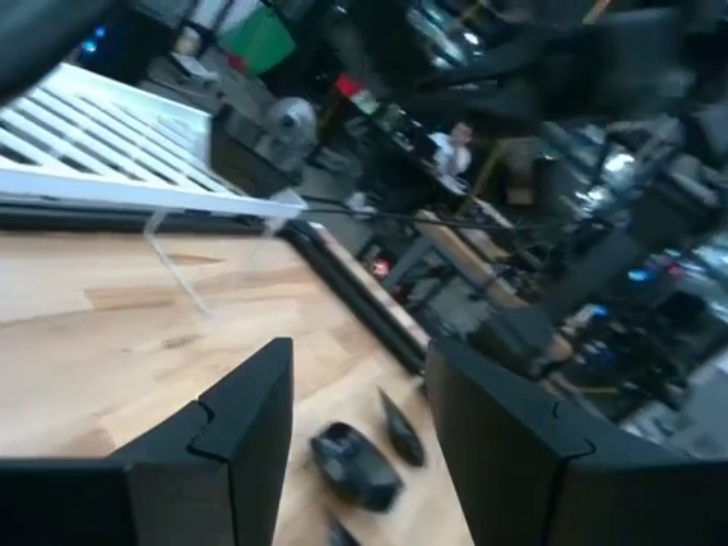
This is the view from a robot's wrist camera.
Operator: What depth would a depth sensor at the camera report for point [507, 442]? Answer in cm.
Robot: around 7.3 centimetres
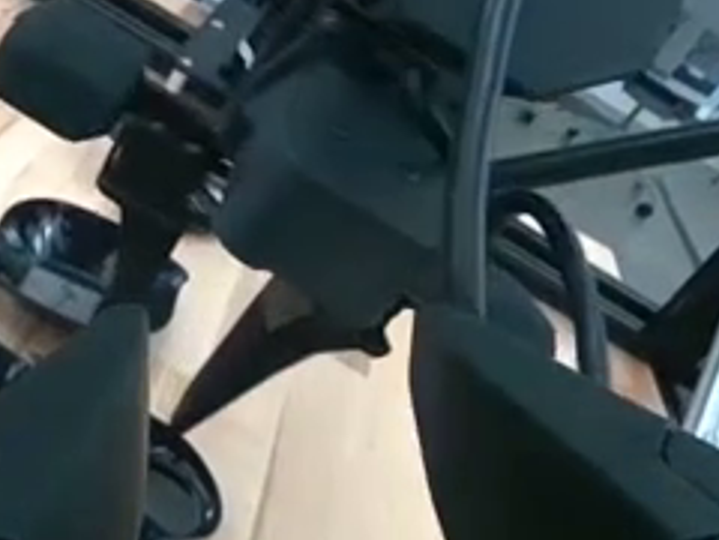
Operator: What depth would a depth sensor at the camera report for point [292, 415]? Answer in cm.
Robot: around 48.5 centimetres
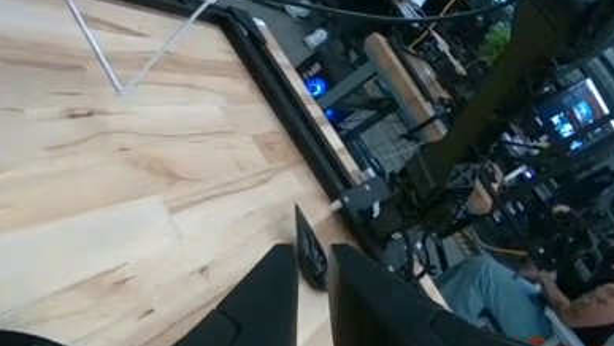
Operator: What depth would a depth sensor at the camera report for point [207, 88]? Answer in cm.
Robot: around 60.6 centimetres
